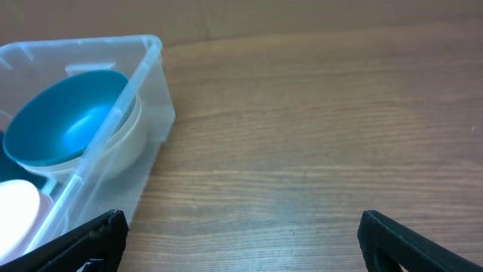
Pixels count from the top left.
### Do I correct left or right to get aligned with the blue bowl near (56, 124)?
Left.

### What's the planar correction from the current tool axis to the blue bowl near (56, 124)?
Left: 10.9 in; down: 2.6 in.

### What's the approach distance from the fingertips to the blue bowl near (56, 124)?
Around 10.4 in.

